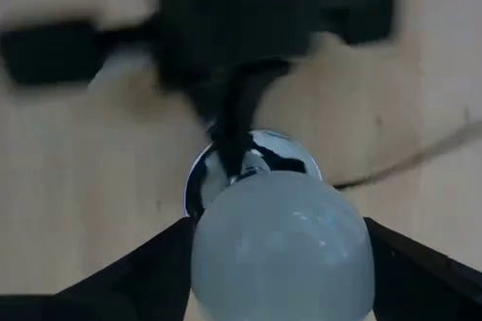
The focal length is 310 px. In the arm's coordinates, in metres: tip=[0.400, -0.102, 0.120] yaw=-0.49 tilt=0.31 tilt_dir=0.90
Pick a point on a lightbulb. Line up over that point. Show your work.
Lightbulb: pixel (282, 258)
Going straight down, the gripper lands at: (274, 228)
Gap right in the picture ≈ -0.002 m
Gap up in the picture ≈ -0.003 m
Picture right, in the arm's axes = (cos(yaw), sin(yaw)) = (cos(-0.49), sin(-0.49)) = (0.882, -0.471)
Picture up, in the arm's axes = (-sin(yaw), cos(yaw)) = (0.471, 0.882)
Move = gap right · picture right + gap up · picture up = -0.002 · (0.882, -0.471) + (-0.003) · (0.471, 0.882) = (-0.003, -0.002) m
New position = tip + move = (0.400, -0.102) + (-0.003, -0.002) = (0.397, -0.104) m
Distance to move = √((-0.003)² + (-0.002)²) = 0.004 m
Lined up to begin with (within 0.02 m)? 0.004 < 0.02, so yes
